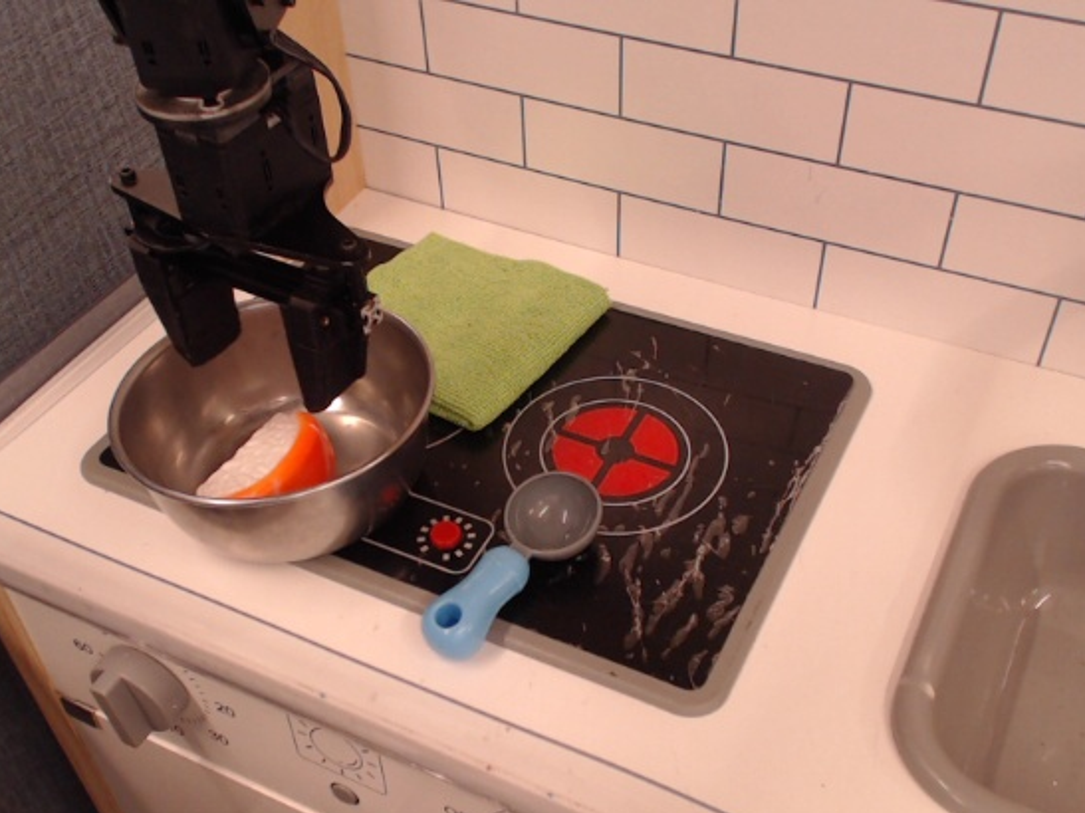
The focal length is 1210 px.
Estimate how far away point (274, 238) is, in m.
0.377
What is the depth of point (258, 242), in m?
0.377
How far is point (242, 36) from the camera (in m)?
0.348
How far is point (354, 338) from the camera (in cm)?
41.5
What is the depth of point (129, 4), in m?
0.332
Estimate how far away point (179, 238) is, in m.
0.411
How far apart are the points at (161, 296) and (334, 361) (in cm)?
6.5
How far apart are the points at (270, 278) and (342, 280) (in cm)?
2.7
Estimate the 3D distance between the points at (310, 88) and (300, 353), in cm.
8.4
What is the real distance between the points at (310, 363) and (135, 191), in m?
0.082
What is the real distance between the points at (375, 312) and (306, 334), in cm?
2.3
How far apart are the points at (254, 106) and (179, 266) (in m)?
0.082
